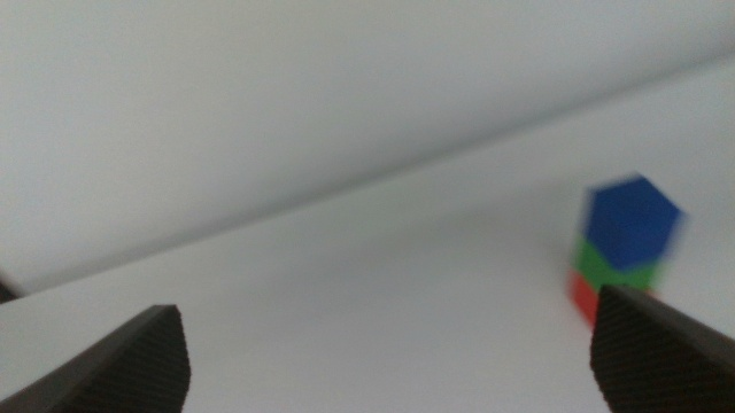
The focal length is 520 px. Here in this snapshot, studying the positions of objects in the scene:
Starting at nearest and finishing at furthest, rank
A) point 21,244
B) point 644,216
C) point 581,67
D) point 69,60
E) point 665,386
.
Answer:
point 665,386
point 644,216
point 69,60
point 21,244
point 581,67

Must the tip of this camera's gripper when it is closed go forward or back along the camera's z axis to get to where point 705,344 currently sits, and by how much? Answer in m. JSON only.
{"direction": "back", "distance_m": 0.033}

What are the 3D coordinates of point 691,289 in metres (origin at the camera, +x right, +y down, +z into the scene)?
(0.314, 0.079, 0.514)

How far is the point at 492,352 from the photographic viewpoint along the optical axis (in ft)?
1.631

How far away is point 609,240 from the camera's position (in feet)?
1.392

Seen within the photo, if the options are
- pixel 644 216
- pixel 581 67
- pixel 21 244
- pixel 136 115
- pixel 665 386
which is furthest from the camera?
pixel 581 67

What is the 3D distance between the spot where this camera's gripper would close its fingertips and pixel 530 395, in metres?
0.397

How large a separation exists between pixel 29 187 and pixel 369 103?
0.401m

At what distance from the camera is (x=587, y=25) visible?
0.689m

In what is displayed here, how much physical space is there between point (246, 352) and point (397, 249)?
0.200 m

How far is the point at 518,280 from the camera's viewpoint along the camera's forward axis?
1.804ft

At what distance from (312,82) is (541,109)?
349 mm

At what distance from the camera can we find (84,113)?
54.9cm

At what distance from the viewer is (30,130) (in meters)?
0.543

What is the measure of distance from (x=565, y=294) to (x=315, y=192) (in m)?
0.352

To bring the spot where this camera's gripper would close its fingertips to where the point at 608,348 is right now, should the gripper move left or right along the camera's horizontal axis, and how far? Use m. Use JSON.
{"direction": "right", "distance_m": 0.047}

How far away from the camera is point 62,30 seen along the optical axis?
0.491 meters

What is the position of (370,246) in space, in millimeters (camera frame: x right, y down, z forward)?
(-3, 44, 612)

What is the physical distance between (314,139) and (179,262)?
224 mm

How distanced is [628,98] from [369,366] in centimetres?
53.4

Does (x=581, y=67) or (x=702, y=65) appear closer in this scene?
(x=581, y=67)

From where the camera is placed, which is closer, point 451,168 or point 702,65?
point 451,168

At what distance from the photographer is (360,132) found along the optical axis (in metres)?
0.679

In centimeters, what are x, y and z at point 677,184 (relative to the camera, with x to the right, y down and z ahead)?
(35.6, -2.9, 61.2)

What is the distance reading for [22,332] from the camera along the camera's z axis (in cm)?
59.1

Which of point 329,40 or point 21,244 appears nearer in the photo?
point 329,40

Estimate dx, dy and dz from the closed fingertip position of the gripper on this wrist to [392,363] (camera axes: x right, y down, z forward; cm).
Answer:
(1.5, 12.0, 38.3)
